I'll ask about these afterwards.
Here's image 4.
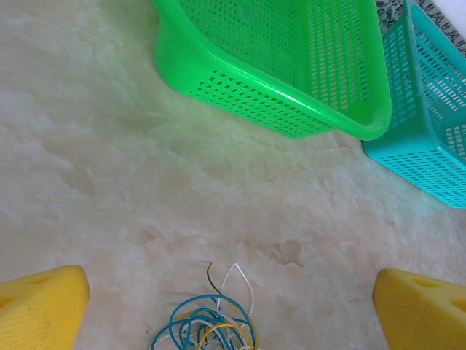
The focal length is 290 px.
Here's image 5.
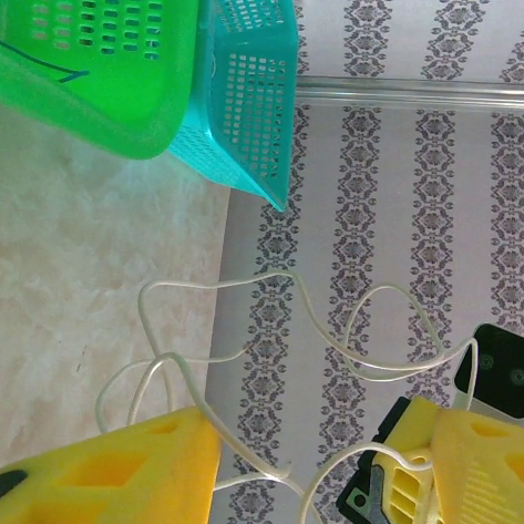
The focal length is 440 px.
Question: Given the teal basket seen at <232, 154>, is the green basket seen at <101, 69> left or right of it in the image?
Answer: left

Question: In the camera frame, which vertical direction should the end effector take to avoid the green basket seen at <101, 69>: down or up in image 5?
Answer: down

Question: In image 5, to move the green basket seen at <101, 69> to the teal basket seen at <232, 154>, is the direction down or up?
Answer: down

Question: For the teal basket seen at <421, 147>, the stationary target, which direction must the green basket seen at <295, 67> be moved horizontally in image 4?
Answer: right

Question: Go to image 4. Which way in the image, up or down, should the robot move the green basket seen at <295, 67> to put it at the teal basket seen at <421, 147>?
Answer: down

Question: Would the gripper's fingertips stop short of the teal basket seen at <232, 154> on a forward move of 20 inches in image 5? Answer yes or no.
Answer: No

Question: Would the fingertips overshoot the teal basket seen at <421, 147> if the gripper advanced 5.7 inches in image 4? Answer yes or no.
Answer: No

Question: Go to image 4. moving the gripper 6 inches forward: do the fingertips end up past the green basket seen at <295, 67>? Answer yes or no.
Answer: No

